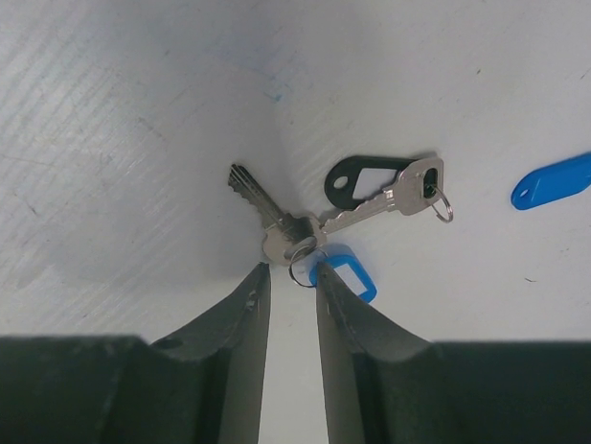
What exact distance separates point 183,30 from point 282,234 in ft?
0.246

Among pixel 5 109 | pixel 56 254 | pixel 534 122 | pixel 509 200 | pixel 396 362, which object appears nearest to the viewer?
pixel 396 362

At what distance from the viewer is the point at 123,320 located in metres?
0.146

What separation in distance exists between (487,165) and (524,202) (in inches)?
1.53

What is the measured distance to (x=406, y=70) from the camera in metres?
0.120

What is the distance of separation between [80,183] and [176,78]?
4.2cm

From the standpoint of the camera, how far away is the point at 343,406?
2.76 inches

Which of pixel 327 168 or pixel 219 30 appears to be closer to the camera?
pixel 219 30

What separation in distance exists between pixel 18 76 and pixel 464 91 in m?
0.133

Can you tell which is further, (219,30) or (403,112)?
(403,112)

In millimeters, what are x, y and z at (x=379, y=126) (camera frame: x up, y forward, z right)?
(33, 129, 29)

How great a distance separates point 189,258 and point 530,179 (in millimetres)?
154

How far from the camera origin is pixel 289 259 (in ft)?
0.492

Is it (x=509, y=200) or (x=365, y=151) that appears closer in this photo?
(x=365, y=151)

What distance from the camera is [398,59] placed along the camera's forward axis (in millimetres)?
116

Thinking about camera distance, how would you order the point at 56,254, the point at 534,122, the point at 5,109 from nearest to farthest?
the point at 5,109
the point at 56,254
the point at 534,122

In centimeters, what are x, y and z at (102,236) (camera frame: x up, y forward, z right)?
(-0.5, 12.1, -6.3)

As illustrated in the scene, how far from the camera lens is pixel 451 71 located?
12.5 cm

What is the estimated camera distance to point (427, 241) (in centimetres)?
17.5

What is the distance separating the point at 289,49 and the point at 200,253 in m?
0.076

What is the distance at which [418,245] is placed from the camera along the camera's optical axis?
0.574 ft

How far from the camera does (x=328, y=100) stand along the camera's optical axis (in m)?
0.117

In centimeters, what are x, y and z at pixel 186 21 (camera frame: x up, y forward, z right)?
(5.0, 9.3, -2.7)
